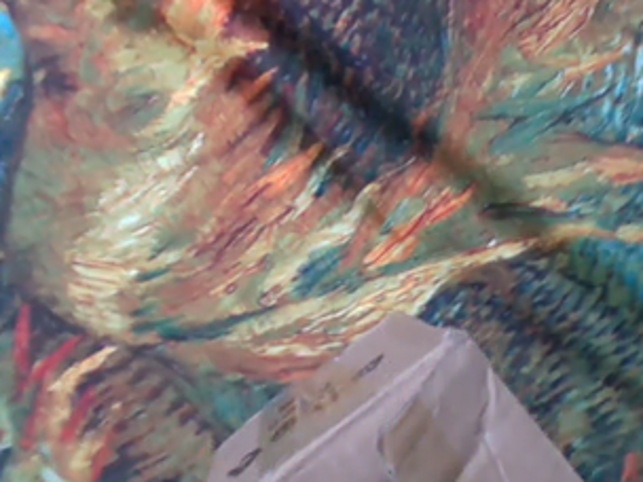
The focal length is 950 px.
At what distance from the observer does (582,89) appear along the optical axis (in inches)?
16.88

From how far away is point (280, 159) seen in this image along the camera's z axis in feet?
1.417

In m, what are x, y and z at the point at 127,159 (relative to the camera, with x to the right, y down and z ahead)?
(-0.086, -0.036, 0.436)

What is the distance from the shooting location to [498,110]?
1.413 feet

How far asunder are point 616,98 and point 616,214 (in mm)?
53

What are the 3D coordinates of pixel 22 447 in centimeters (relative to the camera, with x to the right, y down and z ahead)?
(-13.3, 9.2, 43.8)

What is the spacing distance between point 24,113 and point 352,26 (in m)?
0.150

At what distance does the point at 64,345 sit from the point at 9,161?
85 mm

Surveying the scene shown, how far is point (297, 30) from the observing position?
429 mm

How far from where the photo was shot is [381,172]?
42.6 centimetres

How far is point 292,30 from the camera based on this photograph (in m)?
0.428

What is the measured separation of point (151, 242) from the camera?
436 millimetres

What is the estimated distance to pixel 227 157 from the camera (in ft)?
1.424

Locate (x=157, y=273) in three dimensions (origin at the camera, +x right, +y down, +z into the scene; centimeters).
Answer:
(-7.3, 1.5, 43.6)

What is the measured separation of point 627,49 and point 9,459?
33.3 centimetres

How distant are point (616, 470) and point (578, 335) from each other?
0.215 ft

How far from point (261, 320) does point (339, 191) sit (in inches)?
2.68

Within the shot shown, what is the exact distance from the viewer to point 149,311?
43.6cm
